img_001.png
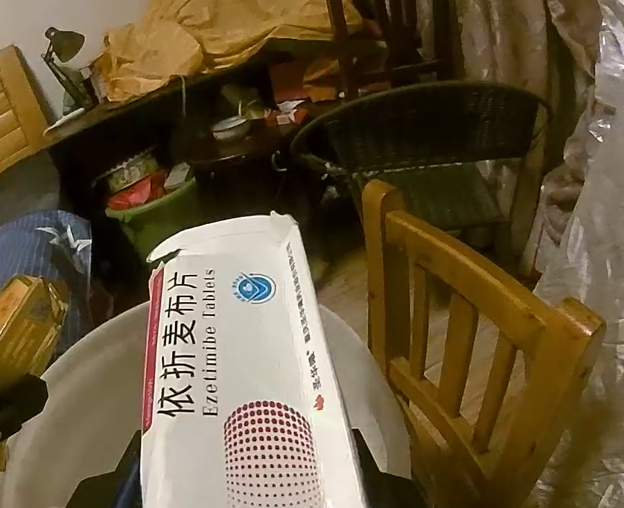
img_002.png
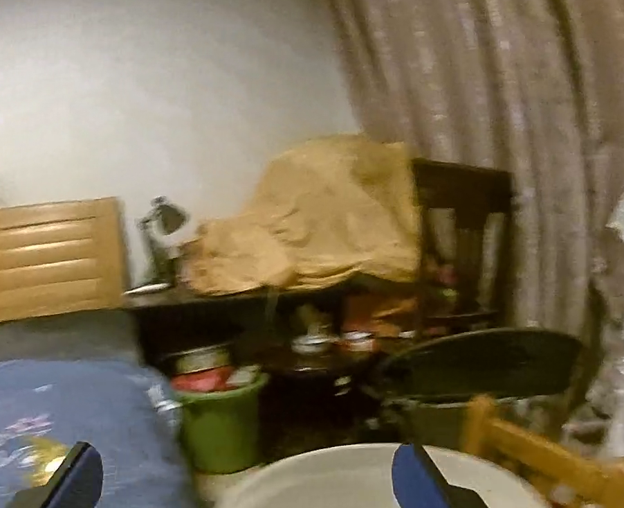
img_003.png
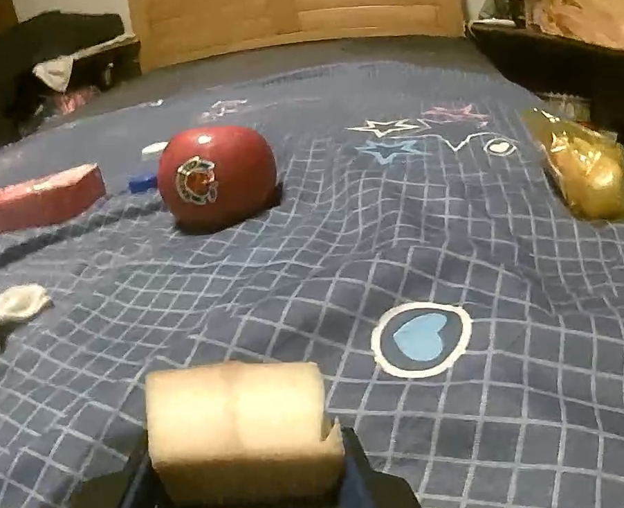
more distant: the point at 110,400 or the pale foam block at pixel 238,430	point at 110,400
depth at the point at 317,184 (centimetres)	28.6
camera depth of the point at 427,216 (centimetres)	21.3
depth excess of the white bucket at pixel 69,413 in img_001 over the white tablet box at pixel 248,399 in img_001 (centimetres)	15.2
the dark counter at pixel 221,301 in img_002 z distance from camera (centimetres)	135.3
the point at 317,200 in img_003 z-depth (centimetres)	26.6
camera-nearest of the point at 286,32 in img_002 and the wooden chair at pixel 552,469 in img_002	wooden chair at pixel 552,469 in img_002
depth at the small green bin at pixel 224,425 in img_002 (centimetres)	125.6
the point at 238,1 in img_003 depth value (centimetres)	166.9
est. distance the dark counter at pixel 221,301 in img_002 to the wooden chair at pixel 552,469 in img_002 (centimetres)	114.7
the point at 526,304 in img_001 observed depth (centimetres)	25.3
